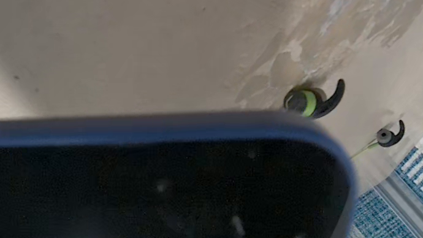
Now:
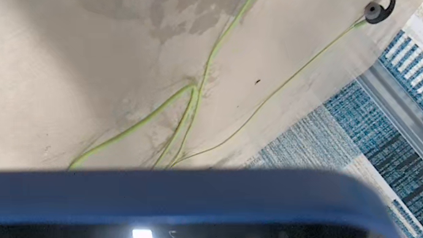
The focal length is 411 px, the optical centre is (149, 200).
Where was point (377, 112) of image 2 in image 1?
[395, 220]
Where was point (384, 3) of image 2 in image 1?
[394, 130]
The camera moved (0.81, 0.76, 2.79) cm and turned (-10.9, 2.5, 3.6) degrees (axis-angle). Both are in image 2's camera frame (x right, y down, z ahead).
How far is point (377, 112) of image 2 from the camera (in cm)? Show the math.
In image 1: (395, 220)
Lens distortion: small, but non-square pixels can throw off triangulation
Depth by eye ≈ 65.8 cm
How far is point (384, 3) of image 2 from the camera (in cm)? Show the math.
In image 1: (394, 130)
Lens distortion: small, but non-square pixels can throw off triangulation
Depth by eye ≈ 36.9 cm
